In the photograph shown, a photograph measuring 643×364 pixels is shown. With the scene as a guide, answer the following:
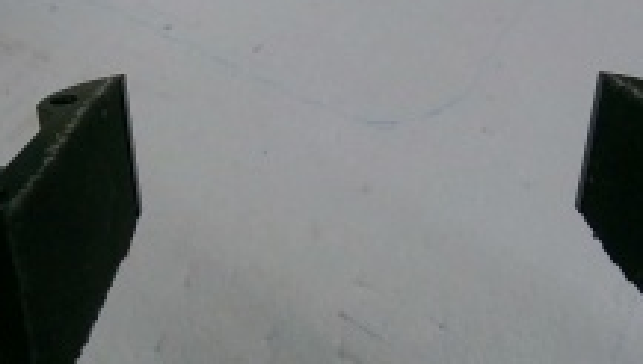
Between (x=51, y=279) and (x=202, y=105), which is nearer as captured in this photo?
(x=51, y=279)

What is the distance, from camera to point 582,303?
0.174 metres

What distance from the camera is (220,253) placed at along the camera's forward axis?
0.182 m

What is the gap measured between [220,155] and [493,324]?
3.77 inches

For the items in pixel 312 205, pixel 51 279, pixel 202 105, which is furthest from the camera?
pixel 202 105

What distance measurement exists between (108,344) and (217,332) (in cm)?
2.8

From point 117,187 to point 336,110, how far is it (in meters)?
0.125

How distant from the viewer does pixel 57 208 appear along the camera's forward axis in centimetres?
8.2

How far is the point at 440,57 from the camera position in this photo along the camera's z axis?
0.236 m

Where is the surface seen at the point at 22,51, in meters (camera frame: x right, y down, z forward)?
(-0.112, -0.049, 0.236)

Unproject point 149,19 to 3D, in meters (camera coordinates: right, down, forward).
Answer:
(-0.068, -0.064, 0.249)

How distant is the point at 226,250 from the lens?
0.599ft

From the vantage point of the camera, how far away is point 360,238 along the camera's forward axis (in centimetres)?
18.6

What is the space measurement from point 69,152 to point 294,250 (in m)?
0.103

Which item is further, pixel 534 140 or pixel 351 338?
pixel 534 140

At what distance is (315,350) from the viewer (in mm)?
164

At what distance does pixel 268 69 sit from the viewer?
231 mm

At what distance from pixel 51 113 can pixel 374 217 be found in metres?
0.114

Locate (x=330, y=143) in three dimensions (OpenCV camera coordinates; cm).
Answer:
(0.3, -1.3, 20.9)

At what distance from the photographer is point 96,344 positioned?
164mm

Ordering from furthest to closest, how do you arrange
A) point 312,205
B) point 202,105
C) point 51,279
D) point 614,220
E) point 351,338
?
1. point 202,105
2. point 312,205
3. point 351,338
4. point 614,220
5. point 51,279

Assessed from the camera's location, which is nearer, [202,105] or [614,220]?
[614,220]

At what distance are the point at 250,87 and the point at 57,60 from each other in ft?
0.241
